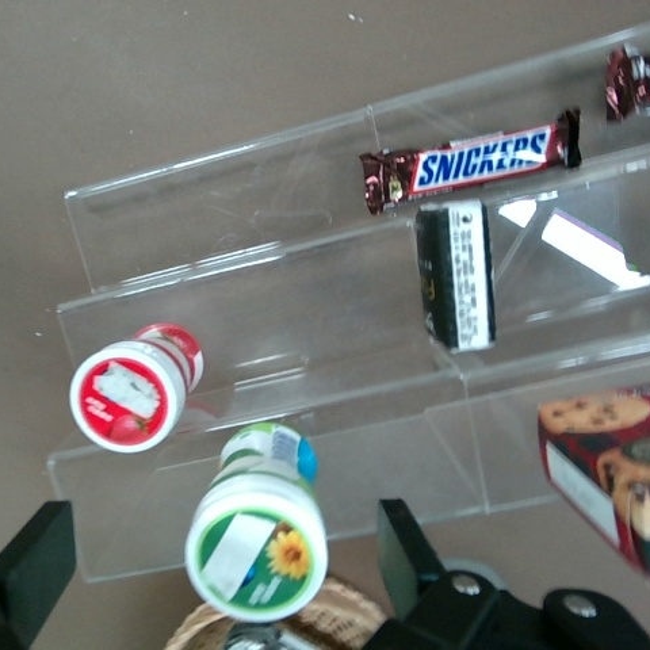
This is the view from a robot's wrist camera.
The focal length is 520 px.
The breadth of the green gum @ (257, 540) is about 2.1 inches.
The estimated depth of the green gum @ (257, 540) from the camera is 7.7 inches.
